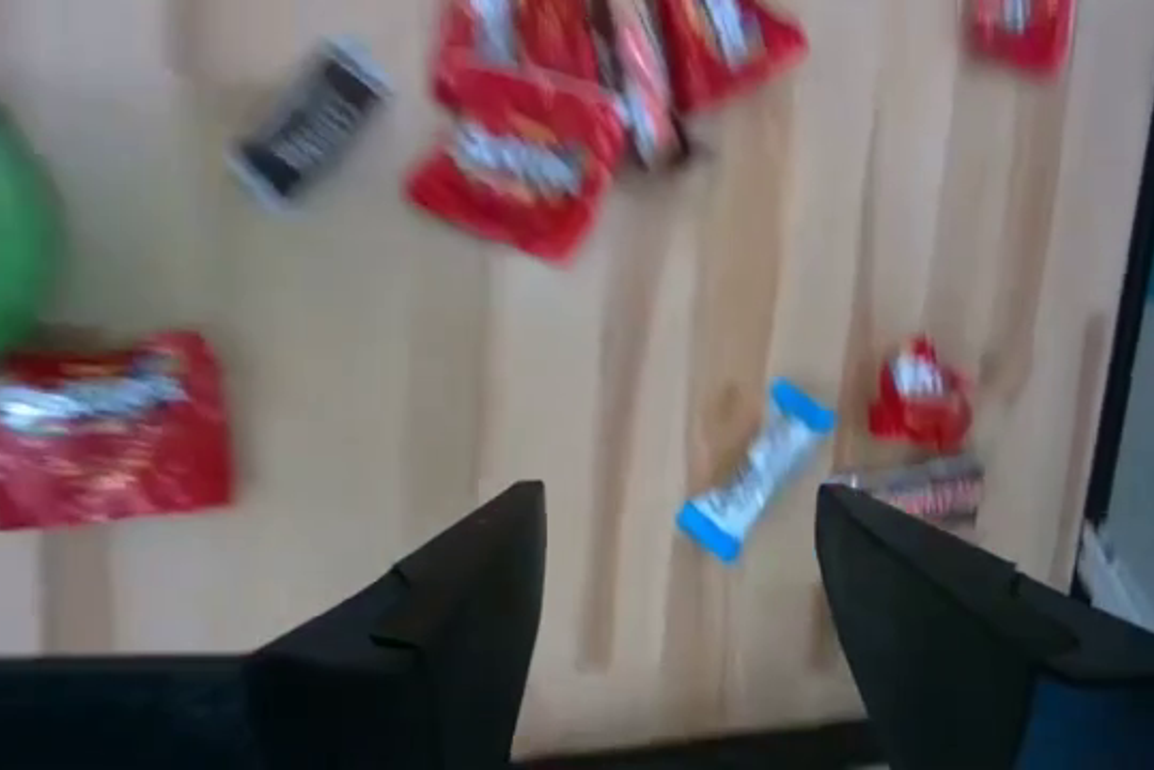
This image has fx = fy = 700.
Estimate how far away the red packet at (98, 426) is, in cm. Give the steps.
Real size ≈ 6.4 cm
Opposite edges: (89, 355), (112, 520)
Size in the image = √((112 - 89)² + (520 - 355)²) = 167 px
Depth = focal length × real size / size in the image = 700 × 6.4 / 167 = 26.8 cm
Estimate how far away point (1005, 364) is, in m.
0.391
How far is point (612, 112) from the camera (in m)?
0.290
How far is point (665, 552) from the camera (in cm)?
34.6
